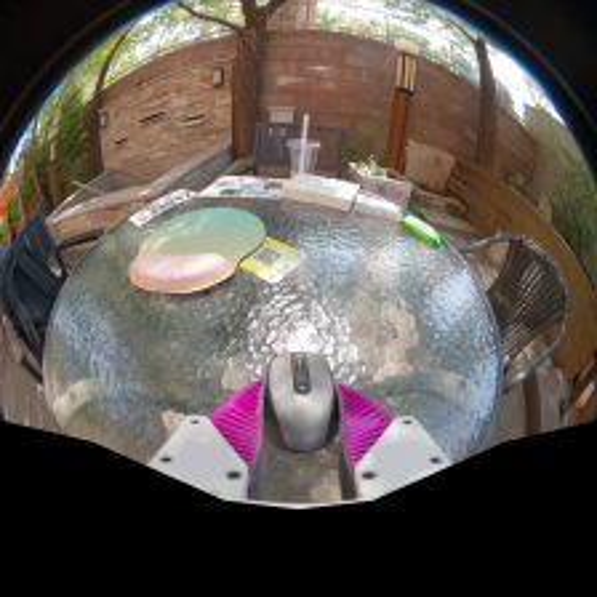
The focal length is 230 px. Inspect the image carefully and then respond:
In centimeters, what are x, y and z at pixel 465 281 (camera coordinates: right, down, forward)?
(29.6, -2.9, 33.7)

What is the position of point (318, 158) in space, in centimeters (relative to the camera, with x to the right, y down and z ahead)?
(10.3, -73.5, 107.4)

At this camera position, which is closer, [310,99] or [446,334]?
[446,334]

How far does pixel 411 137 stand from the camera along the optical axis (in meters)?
2.52

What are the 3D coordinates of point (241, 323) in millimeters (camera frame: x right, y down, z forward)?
(-64, 29, 251)

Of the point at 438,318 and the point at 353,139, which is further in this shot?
the point at 353,139

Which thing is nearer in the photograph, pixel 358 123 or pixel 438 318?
pixel 438 318

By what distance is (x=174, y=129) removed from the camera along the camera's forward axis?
2.29 metres

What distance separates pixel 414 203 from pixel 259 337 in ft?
9.13

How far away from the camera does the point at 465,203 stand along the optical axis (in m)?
2.50

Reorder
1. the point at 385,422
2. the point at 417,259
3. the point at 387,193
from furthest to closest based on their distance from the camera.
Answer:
the point at 387,193 > the point at 417,259 > the point at 385,422

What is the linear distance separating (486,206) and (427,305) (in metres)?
3.08

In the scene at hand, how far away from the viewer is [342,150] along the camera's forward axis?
1.02m

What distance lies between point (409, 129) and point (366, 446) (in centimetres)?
240.5

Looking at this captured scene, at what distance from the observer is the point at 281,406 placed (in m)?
0.11

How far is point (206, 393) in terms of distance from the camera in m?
0.19

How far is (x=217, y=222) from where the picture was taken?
39.7 cm

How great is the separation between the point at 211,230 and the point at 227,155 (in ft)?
9.44

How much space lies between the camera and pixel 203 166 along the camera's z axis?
1.94m

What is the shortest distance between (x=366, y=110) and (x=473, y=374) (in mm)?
3527

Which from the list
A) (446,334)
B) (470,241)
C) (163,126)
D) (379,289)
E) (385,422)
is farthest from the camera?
(163,126)

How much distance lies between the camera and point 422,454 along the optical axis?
0.209 feet

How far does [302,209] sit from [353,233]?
12.2 centimetres
